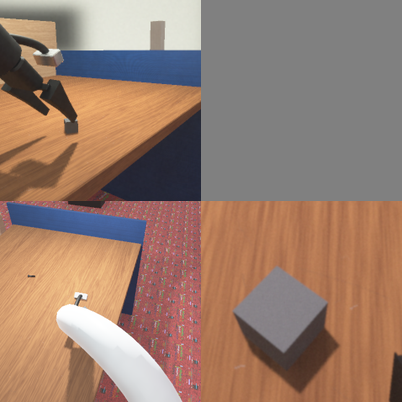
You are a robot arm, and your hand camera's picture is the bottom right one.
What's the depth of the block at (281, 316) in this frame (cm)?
That's 13.4 centimeters.
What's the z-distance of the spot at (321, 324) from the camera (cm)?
The camera is 15.1 centimeters from the spot at (321, 324).
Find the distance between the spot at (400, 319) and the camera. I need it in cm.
It's about 16.1 centimeters away.
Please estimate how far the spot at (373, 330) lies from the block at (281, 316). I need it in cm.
roughly 4.7 centimeters
